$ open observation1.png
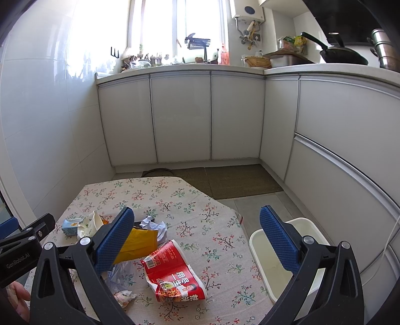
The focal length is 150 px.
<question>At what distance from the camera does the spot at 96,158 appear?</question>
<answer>Relative to the camera, the spot at 96,158 sits at a depth of 899 millimeters.</answer>
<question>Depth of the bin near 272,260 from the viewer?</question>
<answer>The bin near 272,260 has a depth from the camera of 429 millimeters.</answer>
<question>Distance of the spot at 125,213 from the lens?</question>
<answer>Relative to the camera, the spot at 125,213 sits at a depth of 95 millimeters.</answer>
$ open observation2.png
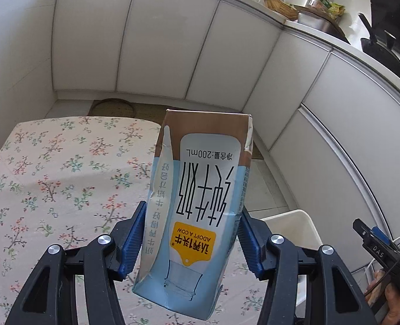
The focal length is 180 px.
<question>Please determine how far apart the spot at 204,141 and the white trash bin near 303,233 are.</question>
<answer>The real-world distance between the spot at 204,141 and the white trash bin near 303,233 is approximately 498 millimeters.</answer>
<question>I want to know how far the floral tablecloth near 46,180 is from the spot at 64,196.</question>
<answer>Measured point to point, the floral tablecloth near 46,180 and the spot at 64,196 are 54 millimeters apart.</answer>
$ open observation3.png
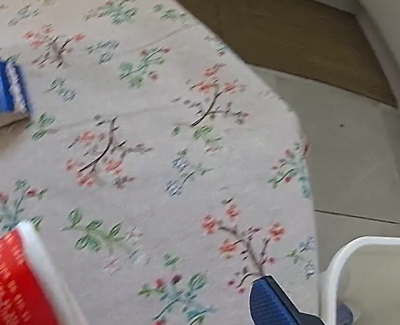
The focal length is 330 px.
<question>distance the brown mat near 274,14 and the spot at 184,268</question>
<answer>The spot at 184,268 lies at a distance from the brown mat near 274,14 of about 804 millimeters.</answer>
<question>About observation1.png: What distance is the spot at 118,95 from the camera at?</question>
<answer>Measured from the camera, the spot at 118,95 is 884 millimeters away.</answer>
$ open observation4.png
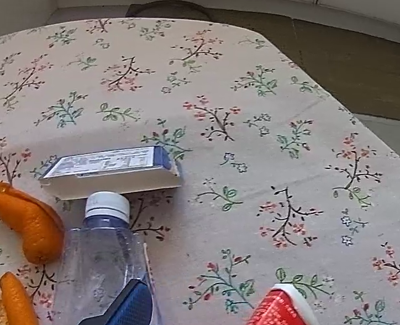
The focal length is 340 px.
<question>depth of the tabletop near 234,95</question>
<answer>The tabletop near 234,95 lies at roughly 340 millimeters from the camera.</answer>
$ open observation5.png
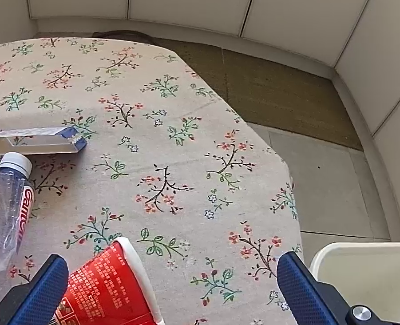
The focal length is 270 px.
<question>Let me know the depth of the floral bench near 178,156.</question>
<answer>The distance between the lens and the floral bench near 178,156 is 293 millimeters.</answer>
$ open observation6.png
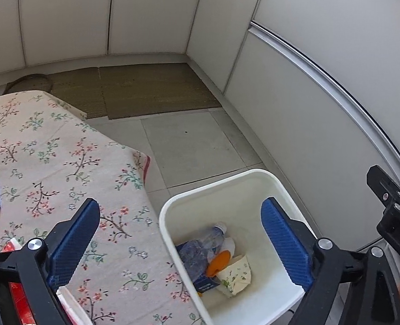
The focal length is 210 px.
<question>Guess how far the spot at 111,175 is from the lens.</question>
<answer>The range from the camera to the spot at 111,175 is 282 millimeters.</answer>
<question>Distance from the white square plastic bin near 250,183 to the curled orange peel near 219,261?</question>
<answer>The segment joining the curled orange peel near 219,261 and the white square plastic bin near 250,183 has a length of 191 millimeters.</answer>
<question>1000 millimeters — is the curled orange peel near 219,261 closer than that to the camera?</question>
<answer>yes</answer>
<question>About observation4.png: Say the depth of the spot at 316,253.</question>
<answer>Relative to the camera, the spot at 316,253 sits at a depth of 241 millimeters.</answer>
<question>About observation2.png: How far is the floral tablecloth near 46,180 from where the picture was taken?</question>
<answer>As far as I can tell, the floral tablecloth near 46,180 is 253 millimeters from the camera.</answer>
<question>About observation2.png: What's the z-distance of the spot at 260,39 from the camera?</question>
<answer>As far as I can tell, the spot at 260,39 is 790 millimeters from the camera.</answer>
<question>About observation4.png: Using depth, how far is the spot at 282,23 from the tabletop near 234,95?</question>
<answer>Between the spot at 282,23 and the tabletop near 234,95, the distance is 709 millimeters.</answer>
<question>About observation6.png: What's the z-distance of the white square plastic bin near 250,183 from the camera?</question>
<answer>The distance from the camera to the white square plastic bin near 250,183 is 368 millimeters.</answer>
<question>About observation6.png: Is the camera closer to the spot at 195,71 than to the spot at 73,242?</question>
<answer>no</answer>
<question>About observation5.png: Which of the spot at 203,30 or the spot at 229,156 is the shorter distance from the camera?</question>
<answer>Weighing the spot at 203,30 against the spot at 229,156 for camera distance, the nearer is the spot at 229,156.</answer>
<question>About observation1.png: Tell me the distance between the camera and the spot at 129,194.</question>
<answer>The camera sees the spot at 129,194 at a depth of 501 millimeters.</answer>
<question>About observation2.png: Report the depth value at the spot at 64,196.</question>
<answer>The distance between the lens and the spot at 64,196 is 260 millimeters.</answer>
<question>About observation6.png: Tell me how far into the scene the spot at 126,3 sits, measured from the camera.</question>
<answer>The spot at 126,3 appears at a camera distance of 645 millimeters.</answer>
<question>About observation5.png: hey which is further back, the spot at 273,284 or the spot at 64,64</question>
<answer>Comparing the spot at 64,64 and the spot at 273,284, the more distant object is the spot at 64,64.</answer>
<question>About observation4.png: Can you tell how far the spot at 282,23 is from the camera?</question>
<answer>The range from the camera to the spot at 282,23 is 929 millimeters.</answer>
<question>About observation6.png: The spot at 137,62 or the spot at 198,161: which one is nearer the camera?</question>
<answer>Weighing the spot at 137,62 against the spot at 198,161 for camera distance, the nearer is the spot at 198,161.</answer>
